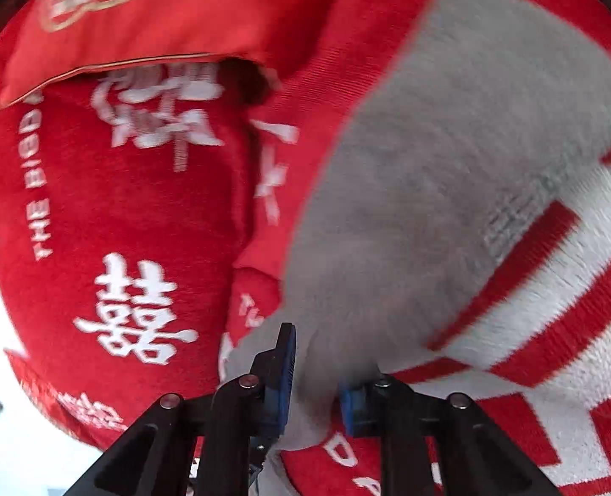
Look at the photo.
closer to viewer the grey garment @ <425, 167> vs the red cushion @ <119, 213>: grey garment
point <312, 443> distance to camera (millimetres): 130
farther from camera (point <245, 221> vs point <221, 314>): point <221, 314>
sensor-to-point <199, 252> distance (millimetres): 340
